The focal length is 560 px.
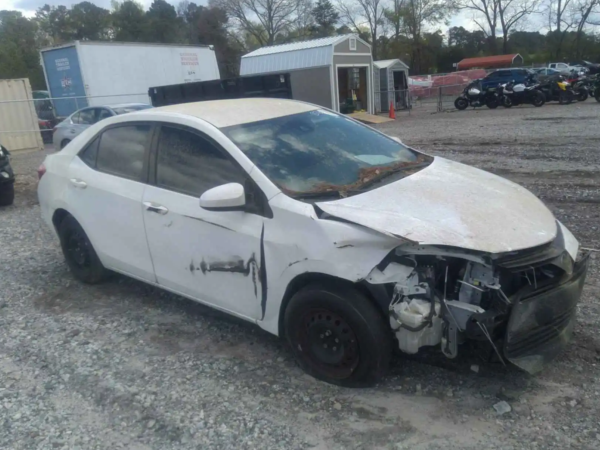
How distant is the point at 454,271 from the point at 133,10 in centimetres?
6597

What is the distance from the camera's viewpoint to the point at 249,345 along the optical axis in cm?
405

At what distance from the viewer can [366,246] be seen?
303 cm

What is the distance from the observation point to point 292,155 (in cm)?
382

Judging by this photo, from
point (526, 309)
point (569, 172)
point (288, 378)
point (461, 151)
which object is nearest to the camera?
point (526, 309)

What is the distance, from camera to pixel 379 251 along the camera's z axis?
9.88 feet

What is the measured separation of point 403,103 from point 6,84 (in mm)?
18418

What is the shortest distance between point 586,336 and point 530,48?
230 feet

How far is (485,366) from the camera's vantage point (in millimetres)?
3528

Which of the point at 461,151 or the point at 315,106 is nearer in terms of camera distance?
the point at 315,106

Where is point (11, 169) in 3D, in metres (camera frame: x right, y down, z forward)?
(-4.65, -0.88, 9.14)

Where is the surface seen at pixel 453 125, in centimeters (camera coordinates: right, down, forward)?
(519, -335, 1862)

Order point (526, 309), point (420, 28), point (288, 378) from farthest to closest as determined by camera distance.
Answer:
point (420, 28) → point (288, 378) → point (526, 309)

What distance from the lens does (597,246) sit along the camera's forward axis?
17.8ft

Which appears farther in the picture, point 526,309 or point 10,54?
point 10,54

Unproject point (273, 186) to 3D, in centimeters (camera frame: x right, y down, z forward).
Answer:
(-16, -24, 347)

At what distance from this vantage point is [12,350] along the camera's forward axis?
422 centimetres

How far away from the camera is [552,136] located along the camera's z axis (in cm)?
1326

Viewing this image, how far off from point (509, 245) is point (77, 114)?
14142 millimetres

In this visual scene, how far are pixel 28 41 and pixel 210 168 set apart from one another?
59.6 metres

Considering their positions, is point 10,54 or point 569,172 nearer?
point 569,172

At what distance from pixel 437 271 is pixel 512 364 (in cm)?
69

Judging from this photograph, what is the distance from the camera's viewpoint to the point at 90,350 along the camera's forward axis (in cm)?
412
